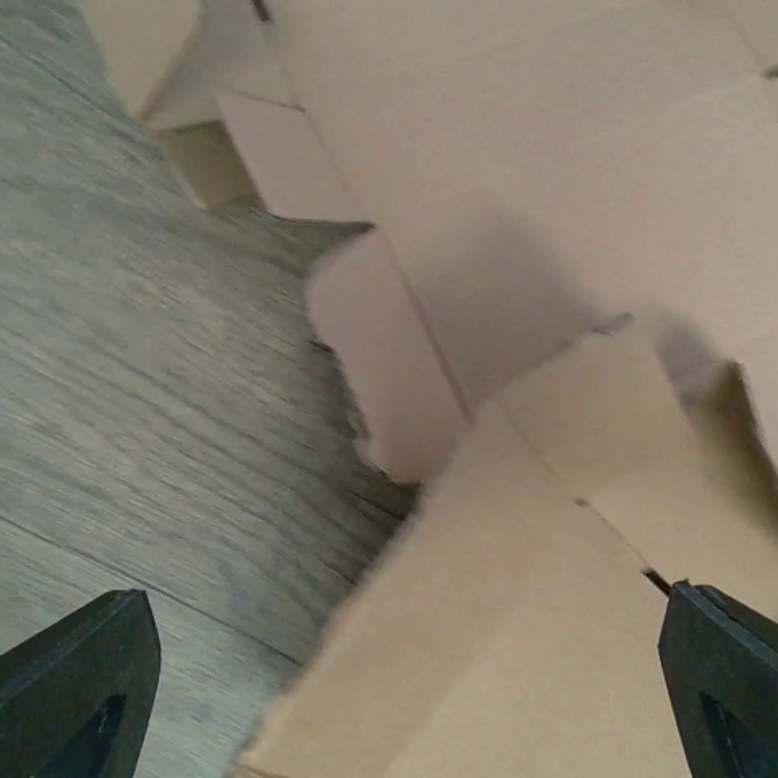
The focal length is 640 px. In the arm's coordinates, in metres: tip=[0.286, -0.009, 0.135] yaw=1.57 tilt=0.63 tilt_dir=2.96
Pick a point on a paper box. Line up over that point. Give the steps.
Paper box: at (517, 692)
Spot straight below the gripper: (364, 562)
Error right in the picture ≈ 0.048 m
Error up in the picture ≈ -0.041 m
Picture right, in the arm's axes = (cos(yaw), sin(yaw)) = (cos(1.57), sin(1.57)) = (0.001, 1.000)
Picture up, in the arm's axes = (-sin(yaw), cos(yaw)) = (-1.000, 0.001)
Move = error right × picture right + error up × picture up = 0.048 × (0.001, 1.000) + (-0.041) × (-1.000, 0.001) = (0.041, 0.048) m
Target = tip + move = (0.286, -0.009) + (0.041, 0.048) = (0.327, 0.039) m
Distance to move = √(0.041² + 0.048²) = 0.063 m
Lined up before moving (within 0.02 m)? 0.063 ≥ 0.02, so no
